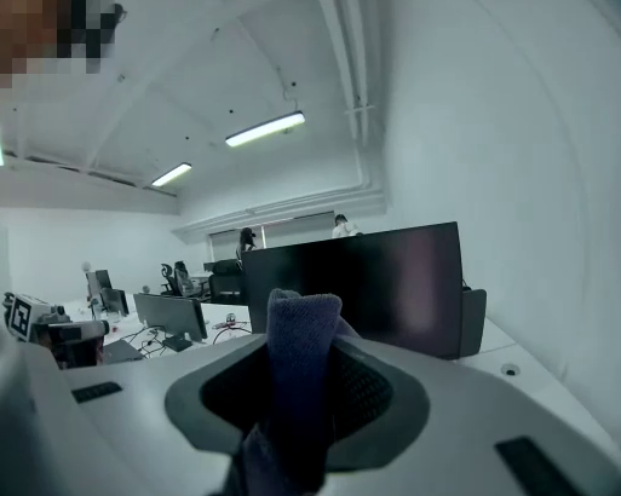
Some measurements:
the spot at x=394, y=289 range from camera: 1.4ft.
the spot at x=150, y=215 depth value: 10.8ft.
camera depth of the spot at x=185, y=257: 13.1ft.
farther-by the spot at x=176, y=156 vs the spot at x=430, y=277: 7.4ft.
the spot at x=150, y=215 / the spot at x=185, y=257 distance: 4.3ft.
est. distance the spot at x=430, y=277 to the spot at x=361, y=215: 9.0ft.
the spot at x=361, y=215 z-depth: 9.9ft.
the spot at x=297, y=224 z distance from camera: 10.9ft.
